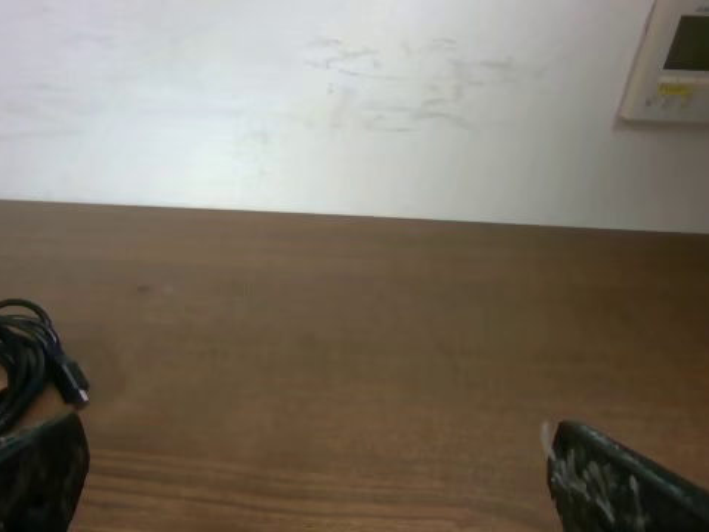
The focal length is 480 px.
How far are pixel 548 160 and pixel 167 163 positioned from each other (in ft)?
1.557

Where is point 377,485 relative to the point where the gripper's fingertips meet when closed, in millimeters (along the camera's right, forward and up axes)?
(20, 189, -95)

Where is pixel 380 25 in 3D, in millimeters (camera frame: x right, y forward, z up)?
(27, 525, 263)

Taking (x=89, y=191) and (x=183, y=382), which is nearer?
(x=183, y=382)

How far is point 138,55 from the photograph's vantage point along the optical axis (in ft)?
1.742

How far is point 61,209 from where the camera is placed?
59.0cm

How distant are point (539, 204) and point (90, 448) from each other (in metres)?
0.563

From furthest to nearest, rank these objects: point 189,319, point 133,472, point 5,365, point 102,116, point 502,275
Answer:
point 102,116
point 502,275
point 189,319
point 5,365
point 133,472

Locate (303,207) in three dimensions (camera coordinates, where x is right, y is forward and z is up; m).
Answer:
(-0.068, 0.626, 0.076)

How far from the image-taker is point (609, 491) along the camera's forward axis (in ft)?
0.258

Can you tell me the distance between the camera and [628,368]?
399 mm

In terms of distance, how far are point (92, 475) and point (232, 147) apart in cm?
41.5

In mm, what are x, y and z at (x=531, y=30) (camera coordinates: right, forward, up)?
(191, 532, 256)

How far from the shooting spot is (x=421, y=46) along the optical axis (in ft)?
1.760

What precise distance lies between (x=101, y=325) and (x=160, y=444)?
14.8 centimetres

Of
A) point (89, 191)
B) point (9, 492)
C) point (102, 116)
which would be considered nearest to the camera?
point (9, 492)

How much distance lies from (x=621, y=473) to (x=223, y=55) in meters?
0.565

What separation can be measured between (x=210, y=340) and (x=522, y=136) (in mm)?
434

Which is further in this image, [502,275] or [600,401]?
[502,275]

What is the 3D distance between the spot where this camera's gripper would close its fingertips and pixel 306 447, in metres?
0.224

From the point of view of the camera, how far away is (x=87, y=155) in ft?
1.923

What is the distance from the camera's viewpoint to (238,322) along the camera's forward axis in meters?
0.412

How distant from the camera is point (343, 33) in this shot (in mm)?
527

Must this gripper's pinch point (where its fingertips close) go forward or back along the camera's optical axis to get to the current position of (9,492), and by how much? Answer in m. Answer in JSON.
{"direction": "back", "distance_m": 0.027}

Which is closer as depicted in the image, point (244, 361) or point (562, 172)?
point (244, 361)

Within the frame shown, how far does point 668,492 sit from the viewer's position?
6.8 cm

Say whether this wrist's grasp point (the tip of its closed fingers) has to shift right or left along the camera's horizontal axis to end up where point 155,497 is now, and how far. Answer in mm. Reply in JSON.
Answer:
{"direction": "left", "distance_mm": 106}
